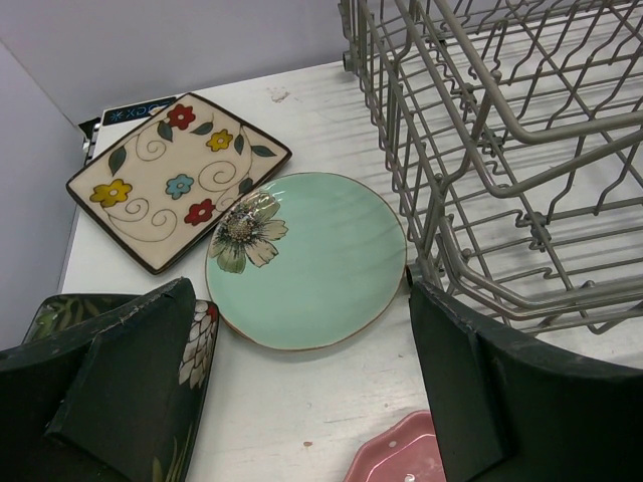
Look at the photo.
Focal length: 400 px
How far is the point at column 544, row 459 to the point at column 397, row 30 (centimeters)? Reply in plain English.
About 56.4 cm, straight-line.
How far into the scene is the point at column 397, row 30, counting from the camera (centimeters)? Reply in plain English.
About 52.2 cm from the camera.
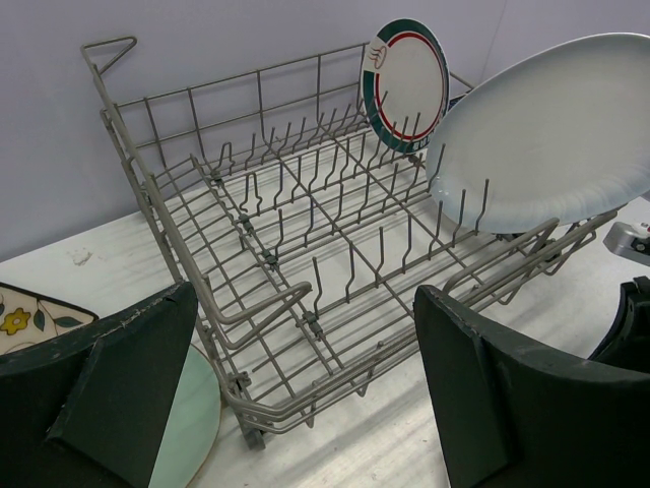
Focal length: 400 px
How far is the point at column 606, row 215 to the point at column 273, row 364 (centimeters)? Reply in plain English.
About 40.0 cm, straight-line.
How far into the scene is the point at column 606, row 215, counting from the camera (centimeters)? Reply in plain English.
About 42.5 cm from the camera.
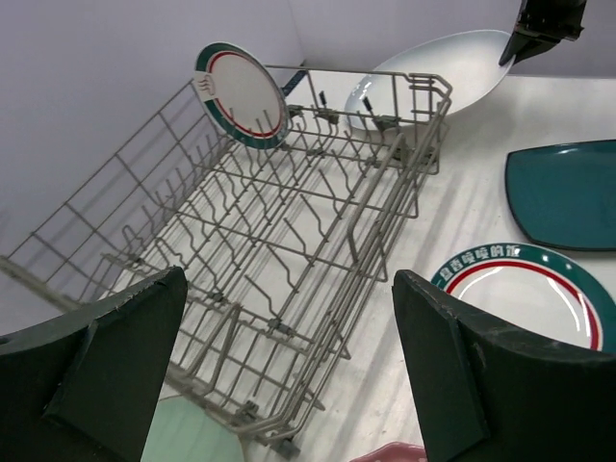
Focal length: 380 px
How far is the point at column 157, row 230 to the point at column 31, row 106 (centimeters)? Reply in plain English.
About 27.6 cm, straight-line.
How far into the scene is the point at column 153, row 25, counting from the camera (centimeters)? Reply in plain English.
About 61.5 cm from the camera.
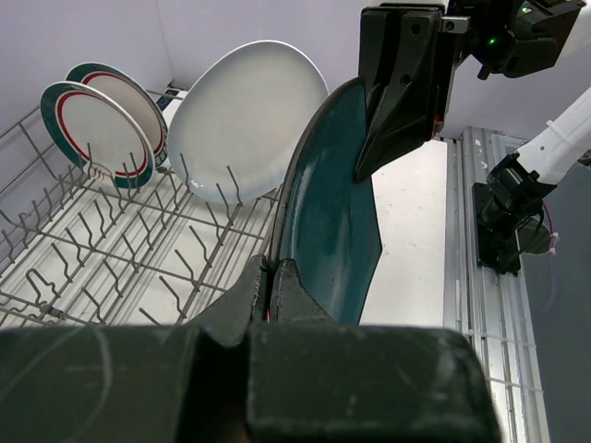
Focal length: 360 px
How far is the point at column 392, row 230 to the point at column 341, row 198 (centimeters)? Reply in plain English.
About 46.2 cm, straight-line.
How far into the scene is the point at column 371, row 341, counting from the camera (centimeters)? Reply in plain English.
About 3.3 cm from the camera.
